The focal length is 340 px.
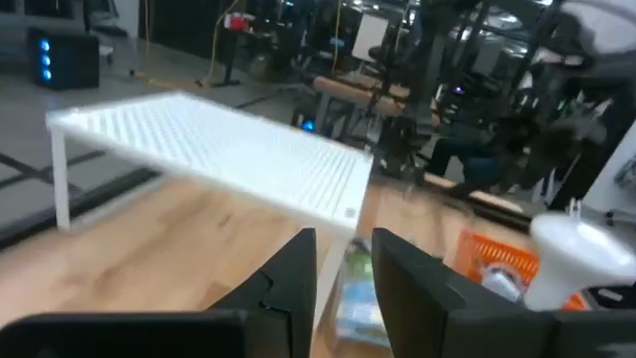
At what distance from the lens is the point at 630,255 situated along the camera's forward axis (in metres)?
0.300

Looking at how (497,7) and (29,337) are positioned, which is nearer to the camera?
(29,337)

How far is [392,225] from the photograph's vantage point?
60.6 centimetres

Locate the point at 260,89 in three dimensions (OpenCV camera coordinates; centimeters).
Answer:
(-84.6, -130.9, 495.3)

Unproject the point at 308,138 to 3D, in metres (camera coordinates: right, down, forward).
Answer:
(-0.014, -0.057, 0.480)

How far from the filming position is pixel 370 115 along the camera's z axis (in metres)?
2.194

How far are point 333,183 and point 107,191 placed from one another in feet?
1.054

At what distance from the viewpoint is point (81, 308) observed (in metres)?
0.306

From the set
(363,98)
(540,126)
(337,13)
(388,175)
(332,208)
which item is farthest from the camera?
(337,13)

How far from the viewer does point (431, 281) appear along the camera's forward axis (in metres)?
0.069

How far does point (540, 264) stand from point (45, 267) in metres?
0.511

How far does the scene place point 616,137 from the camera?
62.5cm

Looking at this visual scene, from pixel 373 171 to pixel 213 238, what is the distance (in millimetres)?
446

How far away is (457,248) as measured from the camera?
545 millimetres

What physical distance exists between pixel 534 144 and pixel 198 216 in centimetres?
49.6

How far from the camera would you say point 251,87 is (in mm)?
4922

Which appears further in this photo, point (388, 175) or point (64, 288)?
point (388, 175)

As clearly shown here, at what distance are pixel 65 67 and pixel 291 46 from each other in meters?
2.616

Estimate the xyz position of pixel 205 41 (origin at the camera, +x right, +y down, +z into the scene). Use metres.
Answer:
(-1.624, -1.993, 4.893)

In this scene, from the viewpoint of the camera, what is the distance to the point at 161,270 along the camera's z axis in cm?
37.2

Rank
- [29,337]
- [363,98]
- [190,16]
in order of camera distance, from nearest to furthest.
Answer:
[29,337] → [363,98] → [190,16]

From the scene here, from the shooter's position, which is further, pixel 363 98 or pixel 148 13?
pixel 148 13

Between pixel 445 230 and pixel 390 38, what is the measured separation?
73.48 inches
